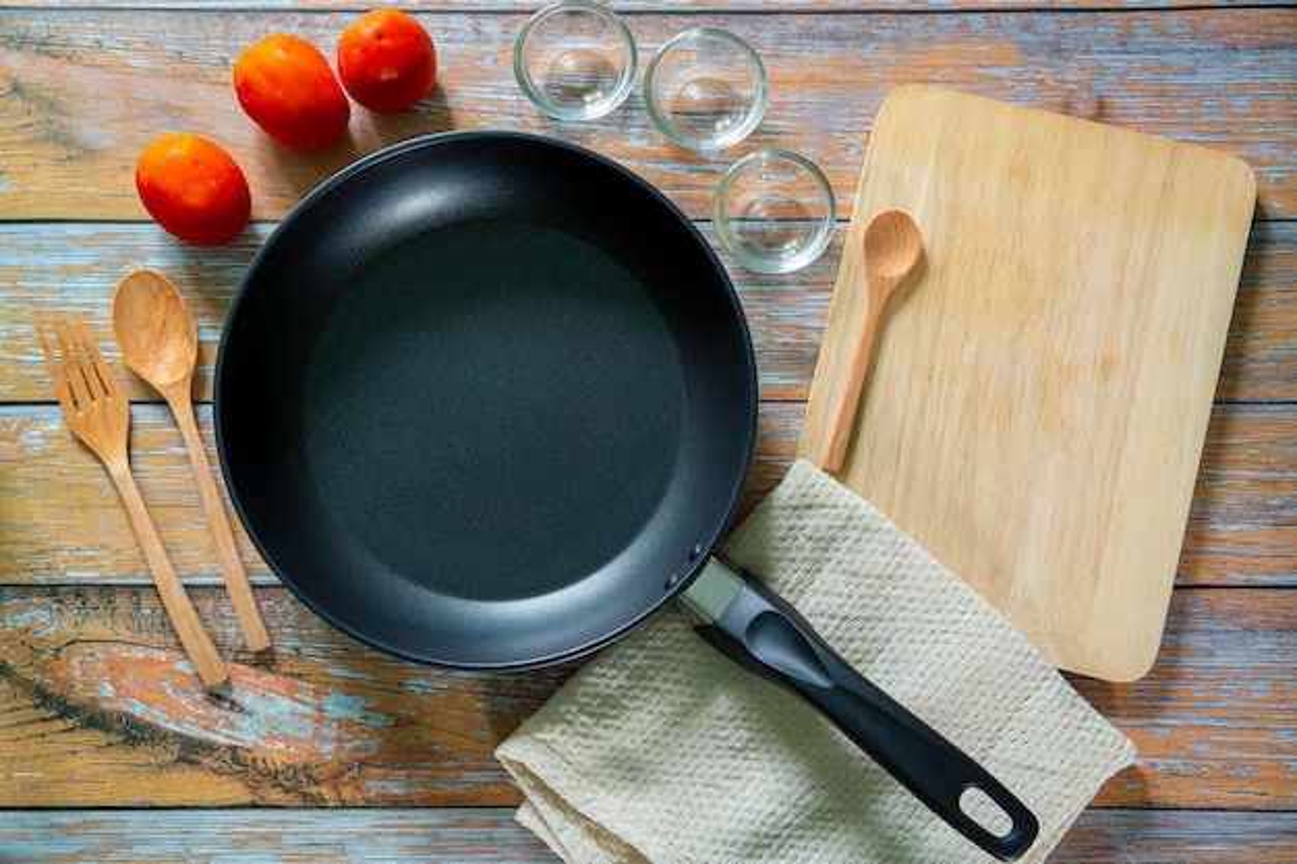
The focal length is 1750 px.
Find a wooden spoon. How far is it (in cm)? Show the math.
Pixel: (170, 373)
Endpoints: (137, 270), (262, 647)
Size in the image = √((262 − 137)² + (647 − 270)²) = 397 px
Physical size ≈ 19.7 cm
Distance from the camera = focal length × physical size ÷ size in the image = 1750 × 19.7 ÷ 397 = 86.8 cm
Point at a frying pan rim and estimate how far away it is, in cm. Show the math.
Pixel: (711, 280)
Endpoints: (305, 197), (674, 595)
Size in the image = √((674 − 305)² + (595 − 197)²) = 543 px
Physical size ≈ 25.5 cm
Distance from the camera = focal length × physical size ÷ size in the image = 1750 × 25.5 ÷ 543 = 82.2 cm
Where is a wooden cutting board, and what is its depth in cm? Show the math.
Pixel: (1041, 359)
Endpoints: (1020, 106), (1070, 670)
Size in the image = √((1070 − 1020)² + (670 − 106)²) = 566 px
Physical size ≈ 28.2 cm
Distance from the camera = focal length × physical size ÷ size in the image = 1750 × 28.2 ÷ 566 = 87.2 cm
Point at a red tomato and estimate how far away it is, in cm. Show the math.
Pixel: (291, 92)
Endpoints: (251, 48), (336, 139)
Size in the image = √((336 − 251)² + (139 − 48)²) = 125 px
Physical size ≈ 5.9 cm
Distance from the camera = focal length × physical size ÷ size in the image = 1750 × 5.9 ÷ 125 = 82.6 cm
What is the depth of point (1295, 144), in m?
0.892
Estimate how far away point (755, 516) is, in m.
0.865
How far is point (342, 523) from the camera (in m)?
0.874
